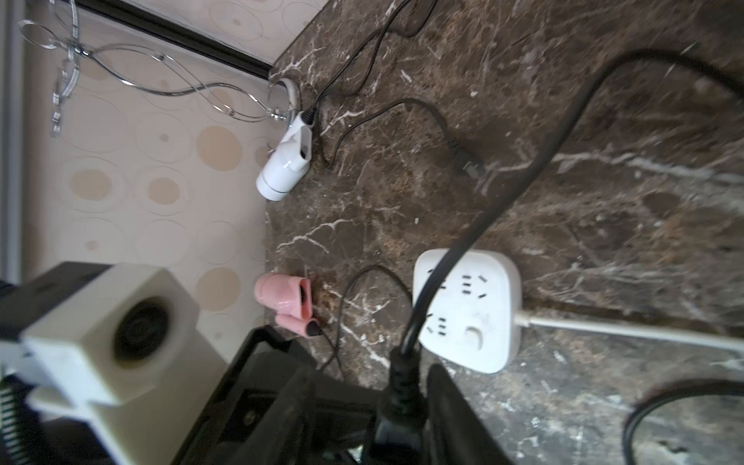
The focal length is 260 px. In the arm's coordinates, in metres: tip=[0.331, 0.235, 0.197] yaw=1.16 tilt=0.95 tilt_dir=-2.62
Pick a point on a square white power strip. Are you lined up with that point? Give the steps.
Square white power strip: at (471, 331)
Where the gripper would land if lowered vertically: (538, 304)
Gap right in the image ≈ -0.043 m
Gap up in the image ≈ -0.025 m
Image right, in the arm's axes = (cos(yaw), sin(yaw)) = (cos(1.16), sin(1.16)) = (0.399, 0.917)
Image up, in the arm's axes = (-sin(yaw), cos(yaw)) = (-0.917, 0.399)
Move = gap right × image right + gap up × image up = -0.043 × (0.399, 0.917) + (-0.025) × (-0.917, 0.399) = (0.006, -0.049) m
New position = tip + move = (0.331, 0.235) + (0.006, -0.049) = (0.337, 0.186) m
Length of the move = √(0.006² + (-0.049)²) = 0.049 m
Lined up (within 0.02 m)? 0.049 ≥ 0.02, so no
